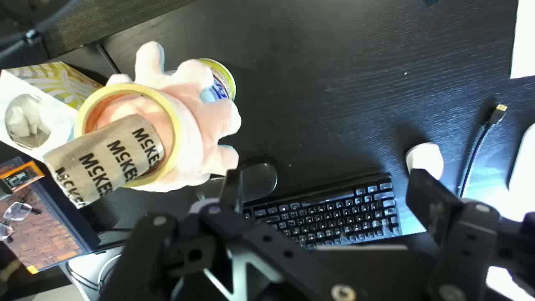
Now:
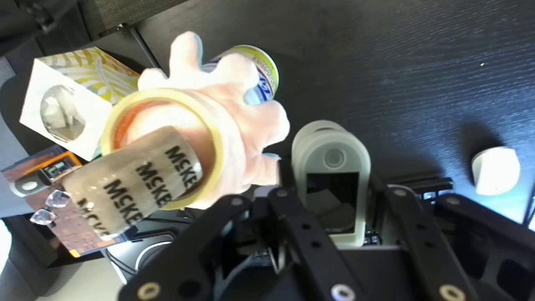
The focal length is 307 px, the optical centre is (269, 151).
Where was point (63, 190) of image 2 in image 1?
[24, 202]
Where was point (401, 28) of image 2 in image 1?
[338, 43]
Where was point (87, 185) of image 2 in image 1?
[65, 157]
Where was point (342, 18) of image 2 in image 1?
[288, 35]
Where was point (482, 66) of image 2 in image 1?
[405, 74]
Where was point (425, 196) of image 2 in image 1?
[369, 190]
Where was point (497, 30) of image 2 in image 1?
[414, 45]
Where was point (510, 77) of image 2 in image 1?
[428, 84]
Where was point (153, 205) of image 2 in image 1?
[121, 177]
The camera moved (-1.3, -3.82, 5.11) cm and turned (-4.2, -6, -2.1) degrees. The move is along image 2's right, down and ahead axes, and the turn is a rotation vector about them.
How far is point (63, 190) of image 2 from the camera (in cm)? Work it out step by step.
In image 1: (24, 202)
Lens distortion: small
With the camera's turn undone = (24, 202) rotated by (4.2, 6, 2.1) degrees = (73, 169)
Disparity in y = 169 − 190 = -21 px
Pixels from centre = 169 − 151 = 18 px
Depth = (focal length × move down − pixels from centre × move ahead) ÷ disparity = (307 × (-3.82) − 18 × 5.11) ÷ (-21) = (-1172.74 − 91.98) ÷ (-21) = -1264.72 ÷ (-21) = 60.2 cm
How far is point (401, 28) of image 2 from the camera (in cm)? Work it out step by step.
In image 1: (338, 43)
Lens distortion: small
With the camera's turn undone = (338, 43) rotated by (4.2, 6, 2.1) degrees = (380, 17)
Disparity in x = 380 − 401 = -21 px
Pixels from centre = 380 − 269 = 111 px
Depth = (focal length × move right − pixels from centre × move ahead) ÷ disparity = (307 × (-1.3) − 111 × 5.11) ÷ (-21) = (-399.1 − 567.21) ÷ (-21) = -966.31 ÷ (-21) = 46.0 cm
